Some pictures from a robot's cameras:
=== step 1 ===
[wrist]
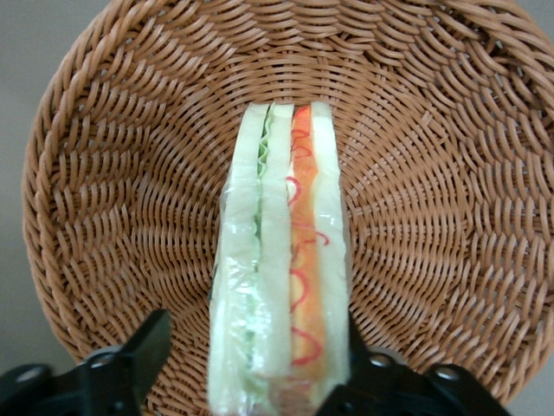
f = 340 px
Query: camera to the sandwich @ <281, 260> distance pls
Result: 12.9 cm
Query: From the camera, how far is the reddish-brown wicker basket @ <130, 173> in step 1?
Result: 20.9 cm
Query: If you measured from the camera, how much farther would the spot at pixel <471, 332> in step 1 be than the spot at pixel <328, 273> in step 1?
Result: 7.4 cm
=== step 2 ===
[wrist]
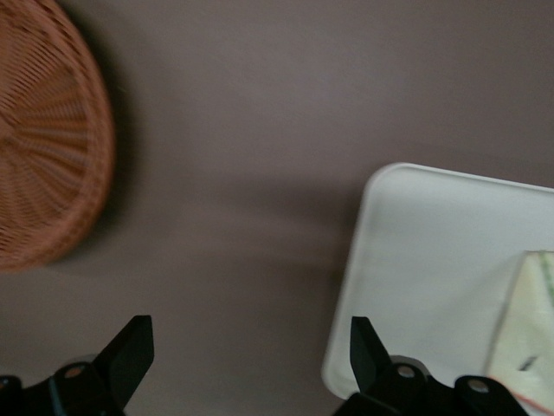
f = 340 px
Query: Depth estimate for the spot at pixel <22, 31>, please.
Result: 32.0 cm
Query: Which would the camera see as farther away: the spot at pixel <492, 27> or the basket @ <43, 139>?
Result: the basket @ <43, 139>
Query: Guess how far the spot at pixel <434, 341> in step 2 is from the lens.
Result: 35.0 cm
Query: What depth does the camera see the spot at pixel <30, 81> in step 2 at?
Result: 33.2 cm
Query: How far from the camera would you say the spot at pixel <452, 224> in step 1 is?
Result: 20.8 cm
